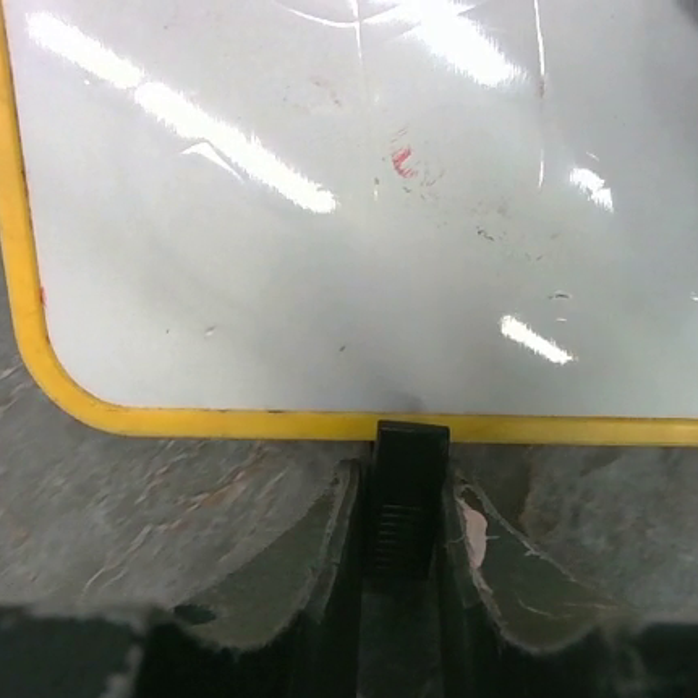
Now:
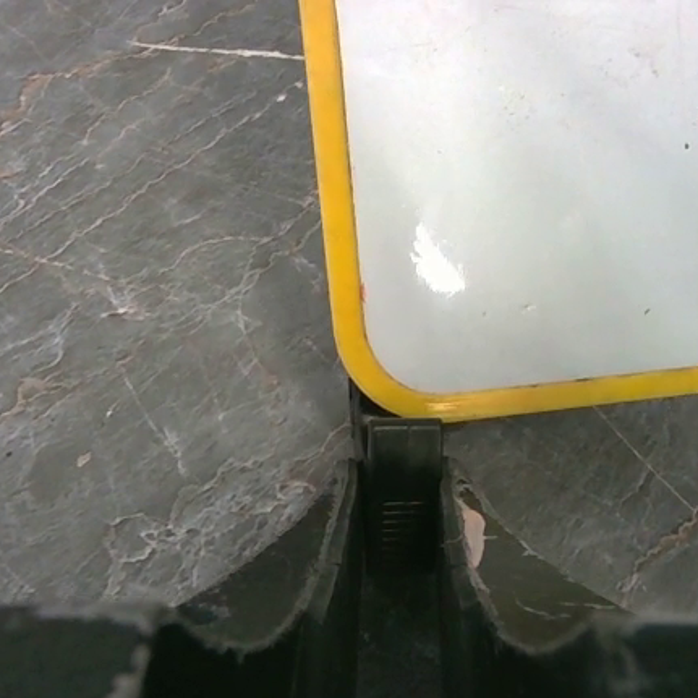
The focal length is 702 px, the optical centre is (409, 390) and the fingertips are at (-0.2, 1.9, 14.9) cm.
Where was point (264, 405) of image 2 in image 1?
[13, 563]
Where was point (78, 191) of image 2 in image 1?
out of view
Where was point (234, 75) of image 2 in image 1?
out of view
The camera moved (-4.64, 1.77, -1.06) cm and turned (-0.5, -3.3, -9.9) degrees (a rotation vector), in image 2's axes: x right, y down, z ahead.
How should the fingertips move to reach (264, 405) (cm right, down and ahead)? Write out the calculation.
In image 1: (13, 563)
Lens distortion: small
Corrected for the turn = (13, 563) rotated by (0.5, 3.3, 9.9) degrees = (43, 486)
Disparity in x = 43 − 264 = -221 px
Pixels from centre = 43 − 409 = -366 px
Depth = (focal length × move right − pixels from centre × move ahead) ÷ disparity = (702 × (-4.64) − (-366) × (-1.06)) ÷ (-221) = (-3257.28 − 387.96) ÷ (-221) = -3645.24 ÷ (-221) = 16.5 cm
Right of the camera = (x − centre x) × depth ÷ focal length = (264 − 409) × 16.5 ÷ 702 = -3.4 cm
Down from the camera = (y − centre y) × depth ÷ focal length = (405 − 390) × 16.5 ÷ 702 = 0.4 cm
From the fingertips = (right, down, depth) − fingertips = (-3.4, 0.4, 16.5) − (-0.2, 1.9, 14.9) = (-3.2, -1.5, 1.6) cm
Is that point where the fingertips would close? no
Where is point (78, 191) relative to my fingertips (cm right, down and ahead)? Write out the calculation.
In image 1: out of view, so can't triangulate
Depth by eye ≈ 18.3 cm
Right of the camera = (x − centre x) × depth ÷ focal length = (78 − 409) × 18.3 ÷ 702 = -8.6 cm
Down from the camera = (y − centre y) × depth ÷ focal length = (191 − 390) × 18.3 ÷ 702 = -5.2 cm
From the fingertips = (right, down, depth) − fingertips = (-8.6, -5.2, 18.3) − (-0.2, 1.9, 14.9) = (-8.4, -7.1, 3.4) cm
Is that point where the fingertips would close? no
